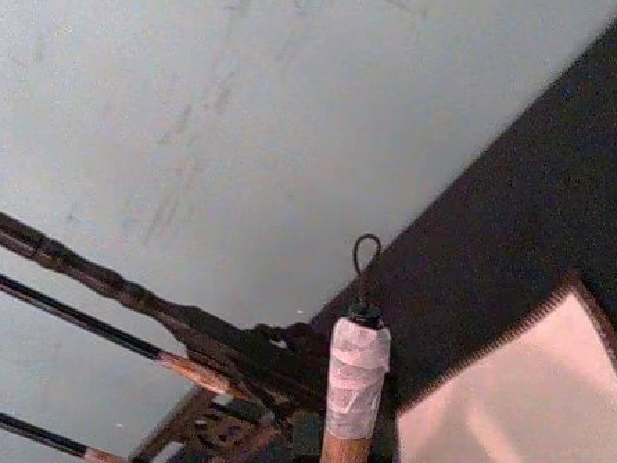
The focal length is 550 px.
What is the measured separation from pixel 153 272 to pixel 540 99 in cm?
33.0

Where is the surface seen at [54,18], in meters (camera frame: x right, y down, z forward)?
(-0.157, -0.132, 0.344)

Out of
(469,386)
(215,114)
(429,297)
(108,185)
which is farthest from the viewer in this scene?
(108,185)

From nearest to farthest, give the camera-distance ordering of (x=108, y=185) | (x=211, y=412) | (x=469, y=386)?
(x=469, y=386) < (x=211, y=412) < (x=108, y=185)

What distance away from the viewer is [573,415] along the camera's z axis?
209 millimetres

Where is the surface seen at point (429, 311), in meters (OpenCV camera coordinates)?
(0.075, 0.050, 0.336)

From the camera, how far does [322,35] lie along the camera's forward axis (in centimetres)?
34.1

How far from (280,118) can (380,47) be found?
8.1 centimetres

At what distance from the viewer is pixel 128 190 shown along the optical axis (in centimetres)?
42.2

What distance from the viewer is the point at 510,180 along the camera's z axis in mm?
328

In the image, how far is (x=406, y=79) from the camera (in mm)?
354

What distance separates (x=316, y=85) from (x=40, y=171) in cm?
22.1

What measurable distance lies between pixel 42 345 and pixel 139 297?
35.5 centimetres

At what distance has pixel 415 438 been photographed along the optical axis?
285mm

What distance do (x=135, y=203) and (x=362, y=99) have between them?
0.194 meters

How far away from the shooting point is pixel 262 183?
0.410 meters

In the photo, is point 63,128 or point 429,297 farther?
point 63,128

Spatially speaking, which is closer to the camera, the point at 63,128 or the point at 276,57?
the point at 276,57

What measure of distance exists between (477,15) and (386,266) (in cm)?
18.1

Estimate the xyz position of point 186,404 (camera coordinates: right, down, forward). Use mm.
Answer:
(-70, 100, 311)

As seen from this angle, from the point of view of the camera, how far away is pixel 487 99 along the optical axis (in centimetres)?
35.9

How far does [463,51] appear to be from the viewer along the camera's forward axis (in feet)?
1.118

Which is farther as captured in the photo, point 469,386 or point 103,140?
point 103,140
